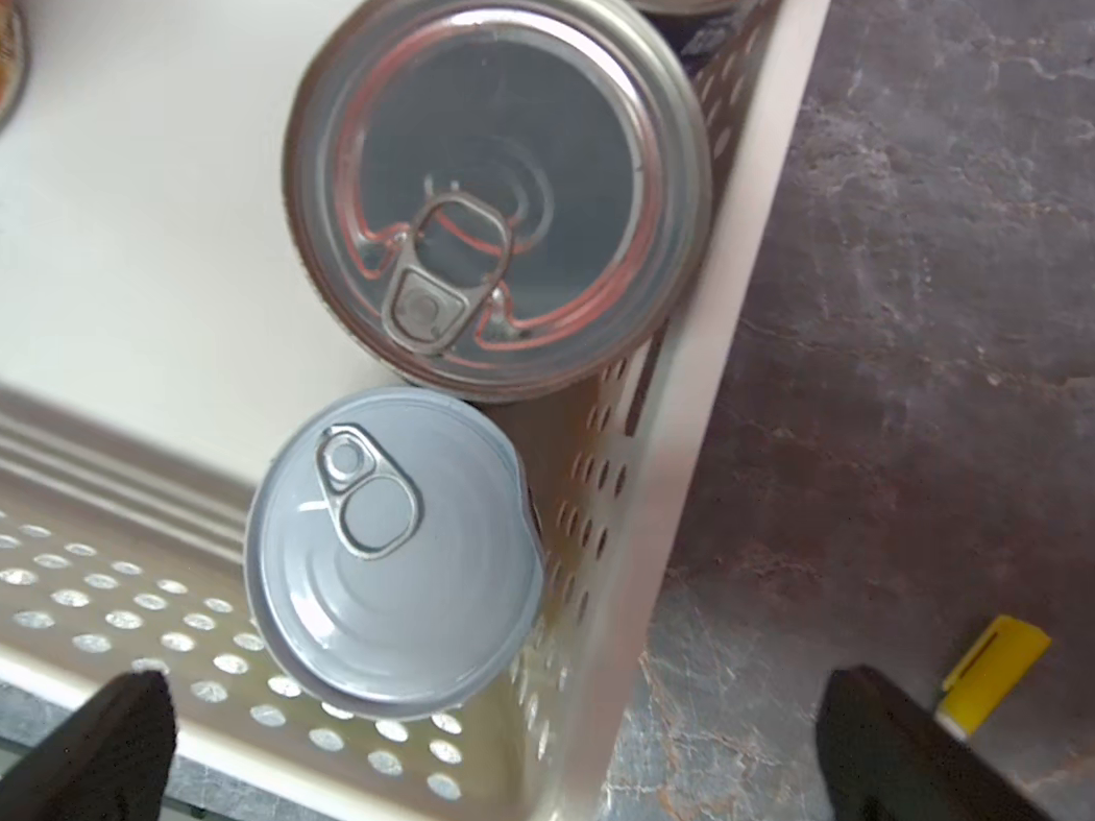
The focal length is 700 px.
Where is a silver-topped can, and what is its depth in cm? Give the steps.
Position in the image: (396, 577)
Endpoints: (247, 590), (534, 519)
Size in pixels = √((534 − 247)² + (590 − 519)²) = 296 px
Physical size ≈ 7.3 cm
Depth = focal length × physical size ÷ size in pixels = 700 × 7.3 ÷ 296 = 17.3 cm
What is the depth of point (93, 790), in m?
0.081
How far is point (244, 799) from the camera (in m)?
0.224
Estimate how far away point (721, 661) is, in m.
0.238
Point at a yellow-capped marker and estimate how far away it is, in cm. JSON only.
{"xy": [1015, 643], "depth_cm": 23.4}
